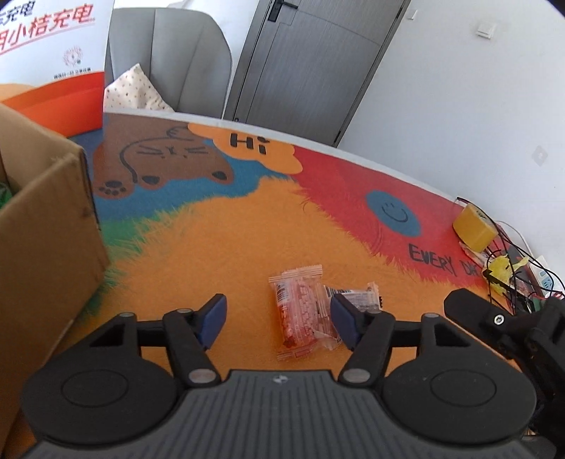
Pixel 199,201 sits 231 millimetres from the camera.
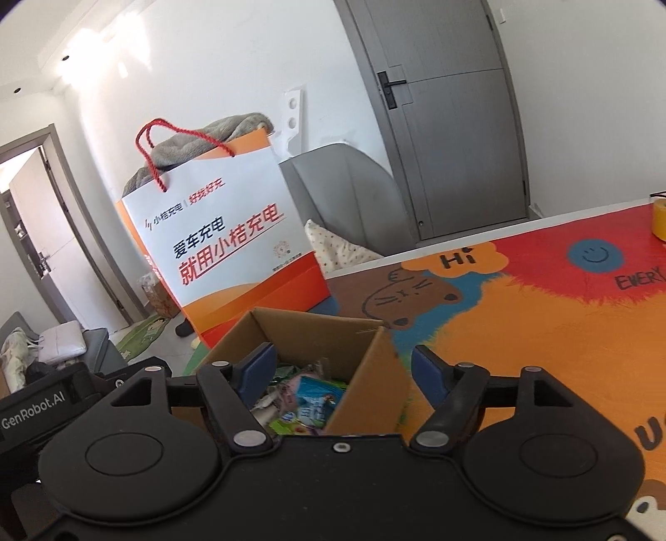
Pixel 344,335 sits 260 millimetres from the camera.
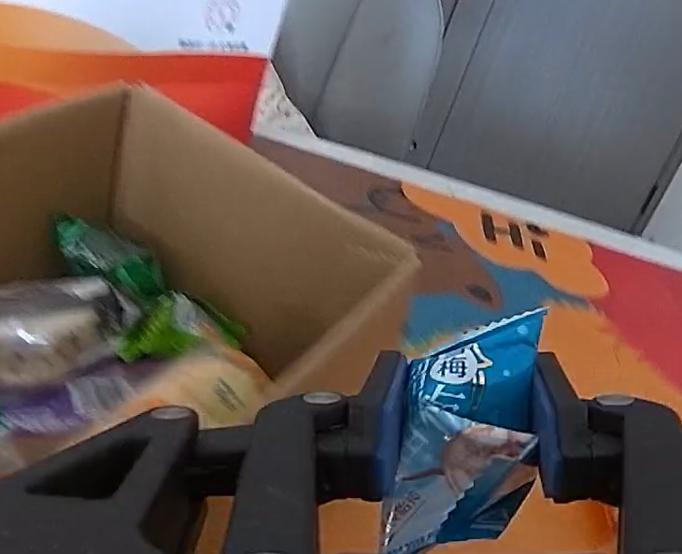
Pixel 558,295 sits 443 millimetres from the camera.
